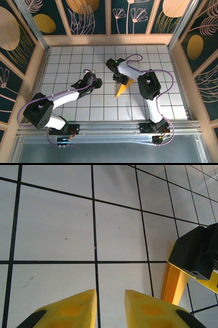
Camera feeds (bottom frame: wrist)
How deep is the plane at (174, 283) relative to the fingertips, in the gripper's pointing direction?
Roughly 111 millimeters ahead of the tips.

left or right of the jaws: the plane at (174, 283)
Hmm, right.

